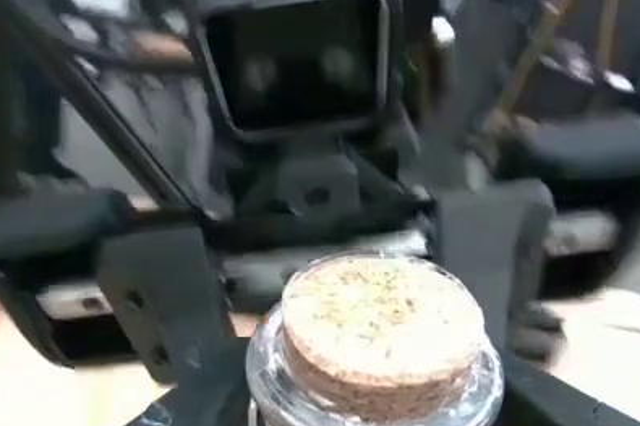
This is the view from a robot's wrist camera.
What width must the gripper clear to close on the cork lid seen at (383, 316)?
1.1 inches
